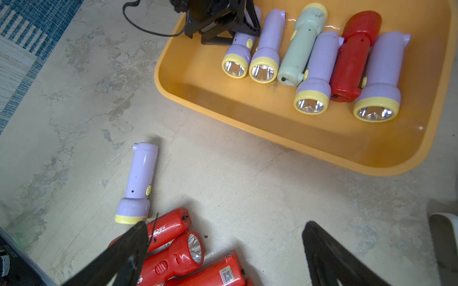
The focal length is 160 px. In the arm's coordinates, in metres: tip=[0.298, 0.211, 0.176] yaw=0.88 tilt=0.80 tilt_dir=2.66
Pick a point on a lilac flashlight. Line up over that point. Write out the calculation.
Lilac flashlight: pixel (132, 211)
Going straight down, the gripper lands at: (249, 211)
Offset right in the picture ≈ -0.173 m
Offset up in the picture ≈ -0.002 m
Picture right, in the arm's axes = (cos(yaw), sin(yaw)) = (cos(0.88), sin(0.88)) = (0.637, 0.771)
Picture up, in the arm's axes = (-sin(yaw), cos(yaw)) = (-0.771, 0.637)
Move = offset right · picture right + offset up · picture up = -0.173 · (0.637, 0.771) + (-0.002) · (-0.771, 0.637) = (-0.109, -0.135) m
Target = tip + move = (0.298, 0.211) + (-0.109, -0.135) = (0.189, 0.076) m
Length of the move = √((-0.109)² + (-0.135)²) = 0.174 m
Lined up before moving (within 0.02 m)? 0.174 ≥ 0.02, so no
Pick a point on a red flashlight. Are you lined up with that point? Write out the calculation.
Red flashlight: pixel (360, 34)
Going straight down, the gripper lands at: (249, 211)
Offset right in the picture ≈ 0.175 m
Offset up in the picture ≈ 0.233 m
Picture right, in the arm's axes = (cos(yaw), sin(yaw)) = (cos(0.88), sin(0.88)) = (0.637, 0.771)
Picture up, in the arm's axes = (-sin(yaw), cos(yaw)) = (-0.771, 0.637)
Move = offset right · picture right + offset up · picture up = 0.175 · (0.637, 0.771) + 0.233 · (-0.771, 0.637) = (-0.068, 0.283) m
Target = tip + move = (0.298, 0.211) + (-0.068, 0.283) = (0.230, 0.494) m
Length of the move = √((-0.068)² + 0.283²) = 0.291 m
Lined up (within 0.02 m)? 0.291 ≥ 0.02, so no
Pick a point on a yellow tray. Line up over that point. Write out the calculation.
Yellow tray: pixel (380, 149)
Going straight down, the gripper lands at: (249, 211)
Offset right in the picture ≈ 0.181 m
Offset up in the picture ≈ 0.077 m
Picture right, in the arm's axes = (cos(yaw), sin(yaw)) = (cos(0.88), sin(0.88)) = (0.637, 0.771)
Picture up, in the arm's axes = (-sin(yaw), cos(yaw)) = (-0.771, 0.637)
Move = offset right · picture right + offset up · picture up = 0.181 · (0.637, 0.771) + 0.077 · (-0.771, 0.637) = (0.056, 0.189) m
Target = tip + move = (0.298, 0.211) + (0.056, 0.189) = (0.354, 0.400) m
Length of the move = √(0.056² + 0.189²) = 0.197 m
Lined up before moving (within 0.02 m)? 0.197 ≥ 0.02, so no
